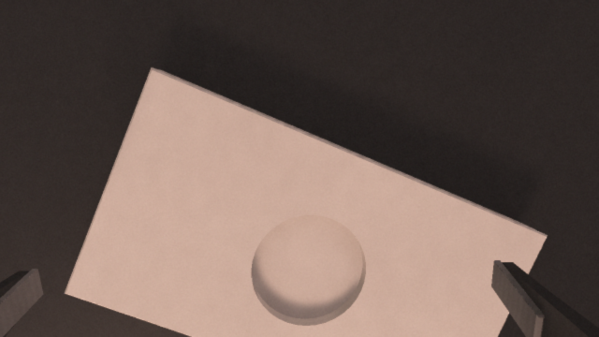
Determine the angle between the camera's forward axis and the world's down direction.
10°
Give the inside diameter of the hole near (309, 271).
3.3 cm
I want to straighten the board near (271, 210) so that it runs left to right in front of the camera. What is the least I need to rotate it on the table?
23°
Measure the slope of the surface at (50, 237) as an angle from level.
0°
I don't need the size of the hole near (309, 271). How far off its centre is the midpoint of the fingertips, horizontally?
1.7 cm
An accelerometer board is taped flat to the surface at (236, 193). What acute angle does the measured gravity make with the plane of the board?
90°
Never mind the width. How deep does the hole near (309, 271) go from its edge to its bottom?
0.4 cm
